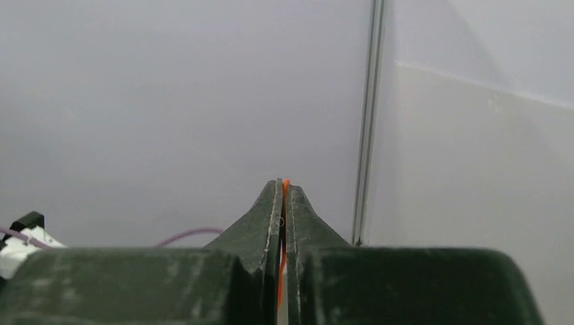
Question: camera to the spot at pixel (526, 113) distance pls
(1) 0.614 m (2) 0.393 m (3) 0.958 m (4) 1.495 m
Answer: 1

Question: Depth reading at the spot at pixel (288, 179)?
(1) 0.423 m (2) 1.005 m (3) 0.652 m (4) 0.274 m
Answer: 2

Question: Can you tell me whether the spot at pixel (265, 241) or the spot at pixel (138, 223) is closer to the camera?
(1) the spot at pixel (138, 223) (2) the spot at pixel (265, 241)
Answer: 2

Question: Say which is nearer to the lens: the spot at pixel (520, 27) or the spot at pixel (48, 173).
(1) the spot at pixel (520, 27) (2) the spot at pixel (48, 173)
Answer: 1

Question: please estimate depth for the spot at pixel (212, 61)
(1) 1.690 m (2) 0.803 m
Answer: 2

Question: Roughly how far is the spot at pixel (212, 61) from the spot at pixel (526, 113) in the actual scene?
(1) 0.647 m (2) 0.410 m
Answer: 1

